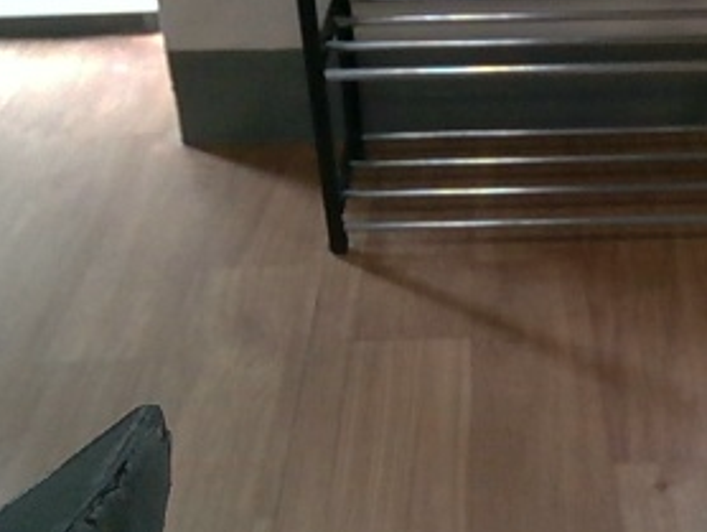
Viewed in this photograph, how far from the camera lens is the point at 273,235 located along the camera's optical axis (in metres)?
1.044

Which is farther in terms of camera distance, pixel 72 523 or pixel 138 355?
pixel 138 355

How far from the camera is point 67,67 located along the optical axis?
4.655 feet

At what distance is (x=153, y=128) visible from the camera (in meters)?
1.256

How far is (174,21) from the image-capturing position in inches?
44.79

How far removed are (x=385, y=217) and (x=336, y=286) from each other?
0.387 feet

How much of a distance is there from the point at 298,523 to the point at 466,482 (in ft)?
0.405

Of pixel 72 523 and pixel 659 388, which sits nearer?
pixel 72 523

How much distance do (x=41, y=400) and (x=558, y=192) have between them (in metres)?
0.528

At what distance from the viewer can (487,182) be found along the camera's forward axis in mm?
1081

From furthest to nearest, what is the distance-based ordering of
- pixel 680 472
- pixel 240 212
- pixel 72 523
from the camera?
pixel 240 212 → pixel 680 472 → pixel 72 523

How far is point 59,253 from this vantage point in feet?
3.433

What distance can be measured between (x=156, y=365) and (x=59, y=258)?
0.210m

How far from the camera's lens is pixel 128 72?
4.572 feet

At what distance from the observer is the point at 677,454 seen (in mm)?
747

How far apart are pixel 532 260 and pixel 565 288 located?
5.3 centimetres

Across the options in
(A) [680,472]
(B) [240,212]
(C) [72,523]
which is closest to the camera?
(C) [72,523]

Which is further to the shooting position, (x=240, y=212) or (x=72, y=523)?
(x=240, y=212)

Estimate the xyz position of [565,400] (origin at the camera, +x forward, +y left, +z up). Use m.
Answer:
(0.809, -0.172, -0.109)

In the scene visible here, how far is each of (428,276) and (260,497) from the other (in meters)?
0.290

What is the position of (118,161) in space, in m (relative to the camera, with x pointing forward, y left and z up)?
(1.194, 0.261, 0.119)

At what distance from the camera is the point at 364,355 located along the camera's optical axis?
87.7 centimetres

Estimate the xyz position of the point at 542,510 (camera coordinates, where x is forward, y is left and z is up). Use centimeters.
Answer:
(72.2, -13.6, -17.5)
